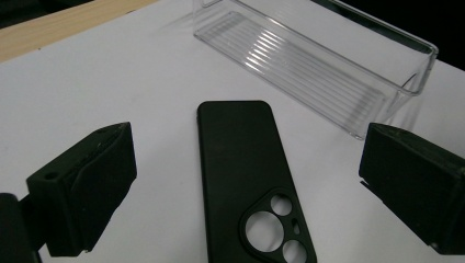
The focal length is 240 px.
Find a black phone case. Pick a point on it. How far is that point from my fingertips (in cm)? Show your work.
Where the fingertips would meet: at (253, 135), depth ≈ 11.2 cm
Black phone case: at (246, 172), depth ≈ 20.4 cm
Ahead = object depth - fingertip depth = 20.4 - 11.2 = 9.2 cm
Right of the fingertips ≈ 0.2 cm
Down from the fingertips ≈ 3.3 cm
Straight-line distance = √(ahead² + right² + down²) = √(9.2² + 0.2² + 3.3²) = 9.8 cm
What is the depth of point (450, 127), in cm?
28.2
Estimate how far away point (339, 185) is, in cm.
22.0
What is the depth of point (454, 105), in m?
0.306
